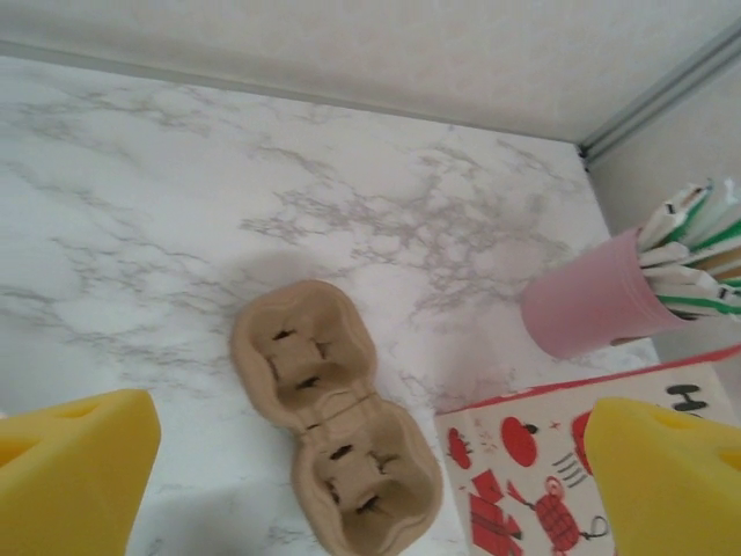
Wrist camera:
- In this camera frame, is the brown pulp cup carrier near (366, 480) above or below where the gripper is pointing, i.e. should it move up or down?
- Go down to aim at the brown pulp cup carrier near (366, 480).
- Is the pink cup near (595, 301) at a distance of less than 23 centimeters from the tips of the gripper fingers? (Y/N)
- N.
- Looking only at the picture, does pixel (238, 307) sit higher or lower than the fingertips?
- In the picture, pixel (238, 307) appears higher than the fingertips.
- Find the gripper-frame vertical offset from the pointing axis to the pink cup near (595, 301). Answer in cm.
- The up/down move of the end effector in its own frame that lines it up with the pink cup near (595, 301) is 18 centimeters down.
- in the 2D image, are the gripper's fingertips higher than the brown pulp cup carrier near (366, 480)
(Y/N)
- Y.
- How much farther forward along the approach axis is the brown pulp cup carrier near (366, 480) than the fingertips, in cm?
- 17 centimeters forward.
